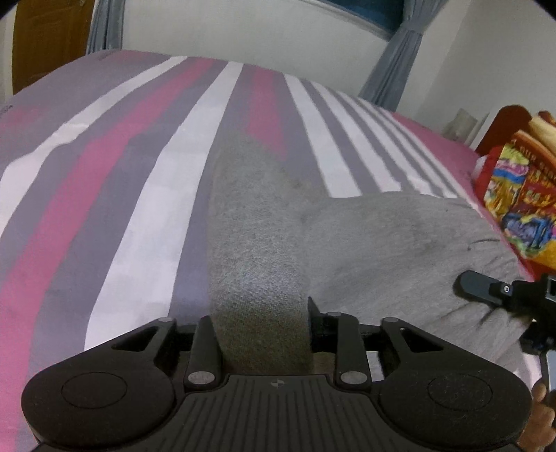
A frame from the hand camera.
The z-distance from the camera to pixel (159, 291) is 16.1 centimetres.
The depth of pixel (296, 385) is 6.0 centimetres.
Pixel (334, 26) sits 117.3 centimetres from the camera.
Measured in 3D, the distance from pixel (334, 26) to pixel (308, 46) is 22.4 centimetres.
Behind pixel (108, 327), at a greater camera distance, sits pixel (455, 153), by 74.0 centimetres.
